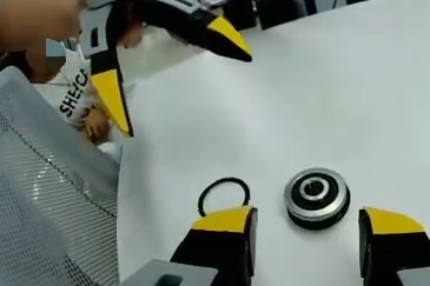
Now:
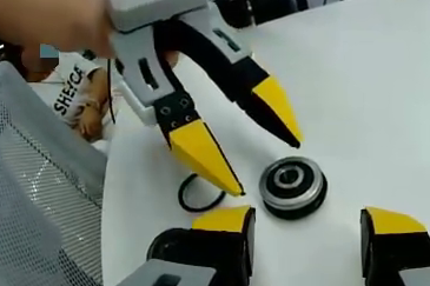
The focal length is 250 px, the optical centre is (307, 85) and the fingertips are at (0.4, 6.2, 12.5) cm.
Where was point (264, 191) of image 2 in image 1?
[289, 202]
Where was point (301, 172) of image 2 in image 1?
[325, 184]
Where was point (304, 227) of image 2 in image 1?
[326, 237]
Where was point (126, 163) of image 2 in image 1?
[143, 169]
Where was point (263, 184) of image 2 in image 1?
[288, 195]
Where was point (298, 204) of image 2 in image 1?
[323, 216]
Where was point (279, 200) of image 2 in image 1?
[304, 212]
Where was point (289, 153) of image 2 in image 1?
[309, 163]
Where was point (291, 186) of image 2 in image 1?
[316, 198]
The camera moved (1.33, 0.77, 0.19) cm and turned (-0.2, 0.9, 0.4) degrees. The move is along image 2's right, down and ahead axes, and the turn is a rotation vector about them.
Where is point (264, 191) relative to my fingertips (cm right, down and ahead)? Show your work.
Same point in image 1: (289, 202)
Lens distortion: too large to triangulate
Depth by eye ≈ 14.4 cm
Right of the camera ≈ -2.7 cm
Down from the camera ≈ 6.6 cm
From the fingertips = (right, down, depth) - fingertips = (-2.7, 6.6, 14.4) - (0.4, 6.2, 12.5) = (-3.1, 0.4, 1.9) cm
If I closed now, would that point be between the fingertips? no
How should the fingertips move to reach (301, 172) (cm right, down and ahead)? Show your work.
Same point in image 1: (325, 184)
Lens distortion: too large to triangulate
Depth by eye ≈ 14.9 cm
Right of the camera ≈ -0.4 cm
Down from the camera ≈ 5.4 cm
From the fingertips = (right, down, depth) - fingertips = (-0.4, 5.4, 14.9) - (0.4, 6.2, 12.5) = (-0.8, -0.8, 2.4) cm
If I closed now, would that point be between the fingertips? no
